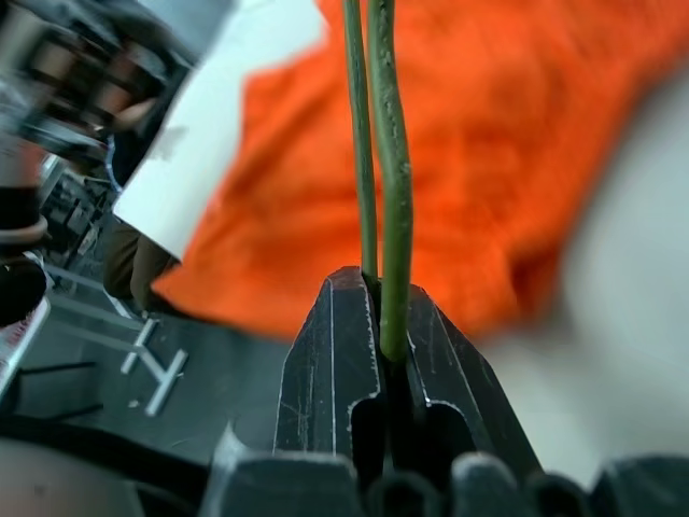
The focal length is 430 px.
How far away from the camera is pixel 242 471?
0.046 metres

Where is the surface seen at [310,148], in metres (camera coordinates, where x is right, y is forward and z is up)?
(-0.023, 0.331, 0.083)

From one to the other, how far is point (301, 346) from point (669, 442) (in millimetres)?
131

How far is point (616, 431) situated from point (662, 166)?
10.0cm

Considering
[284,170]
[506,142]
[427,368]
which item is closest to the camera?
[427,368]

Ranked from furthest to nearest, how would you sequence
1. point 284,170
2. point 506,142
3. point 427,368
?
point 284,170 > point 506,142 > point 427,368

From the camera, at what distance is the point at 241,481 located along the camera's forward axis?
0.149ft

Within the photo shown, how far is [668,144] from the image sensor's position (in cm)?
16.5

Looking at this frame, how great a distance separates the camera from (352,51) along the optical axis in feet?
0.272

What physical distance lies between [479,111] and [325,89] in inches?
6.68

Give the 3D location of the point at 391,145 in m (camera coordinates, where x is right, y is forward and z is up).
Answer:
(0.007, 0.060, 0.015)

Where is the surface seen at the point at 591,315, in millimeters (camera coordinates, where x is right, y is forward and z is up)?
(93, 158, -22)

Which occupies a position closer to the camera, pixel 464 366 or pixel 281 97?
pixel 464 366

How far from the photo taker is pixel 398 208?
6.0 centimetres

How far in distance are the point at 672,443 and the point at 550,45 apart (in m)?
0.186

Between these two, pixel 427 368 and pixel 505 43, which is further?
pixel 505 43

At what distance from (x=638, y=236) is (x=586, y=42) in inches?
4.25

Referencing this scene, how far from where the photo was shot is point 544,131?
200mm

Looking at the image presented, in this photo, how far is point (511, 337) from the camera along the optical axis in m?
0.170

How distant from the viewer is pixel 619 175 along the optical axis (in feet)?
0.562

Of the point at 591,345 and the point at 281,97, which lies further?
the point at 281,97

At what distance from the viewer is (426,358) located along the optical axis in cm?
6.3
